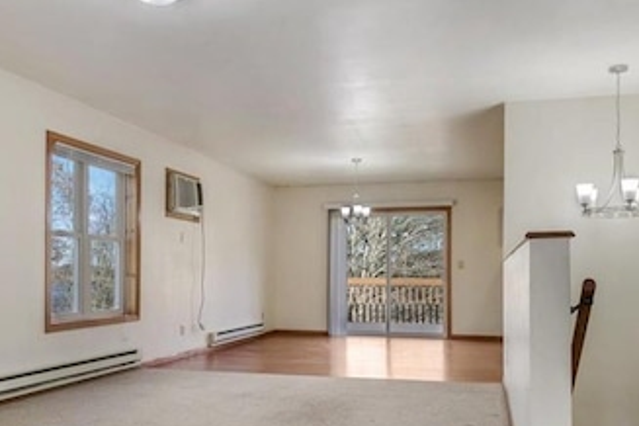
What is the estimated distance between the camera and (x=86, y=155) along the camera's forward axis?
17.2 ft

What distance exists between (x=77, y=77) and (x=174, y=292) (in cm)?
280

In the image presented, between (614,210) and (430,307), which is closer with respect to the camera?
(614,210)

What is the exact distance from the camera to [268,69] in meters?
4.19

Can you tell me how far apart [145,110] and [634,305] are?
4.52m

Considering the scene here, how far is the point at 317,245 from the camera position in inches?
375

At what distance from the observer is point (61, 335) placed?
475cm

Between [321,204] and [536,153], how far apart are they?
499 centimetres

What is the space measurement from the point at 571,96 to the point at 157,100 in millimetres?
3494

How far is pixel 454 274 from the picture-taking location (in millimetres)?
8795

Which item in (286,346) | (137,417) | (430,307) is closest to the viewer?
(137,417)

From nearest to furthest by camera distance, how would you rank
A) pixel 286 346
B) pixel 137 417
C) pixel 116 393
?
pixel 137 417, pixel 116 393, pixel 286 346

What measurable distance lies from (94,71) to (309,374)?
3.24 metres

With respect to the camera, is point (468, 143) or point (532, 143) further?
point (468, 143)

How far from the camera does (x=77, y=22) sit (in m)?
3.45

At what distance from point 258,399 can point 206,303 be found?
120 inches

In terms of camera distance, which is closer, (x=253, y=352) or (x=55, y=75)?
(x=55, y=75)

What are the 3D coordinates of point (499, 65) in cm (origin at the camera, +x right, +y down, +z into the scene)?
(126, -102, 407)

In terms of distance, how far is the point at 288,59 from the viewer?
13.1 ft

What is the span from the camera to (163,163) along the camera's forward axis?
6.33 m

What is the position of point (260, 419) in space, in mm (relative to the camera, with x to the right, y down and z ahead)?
(-384, 1362, 3719)

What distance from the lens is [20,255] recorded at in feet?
14.3

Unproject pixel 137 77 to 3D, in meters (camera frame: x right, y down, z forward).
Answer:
(-1.37, -1.01, 4.42)
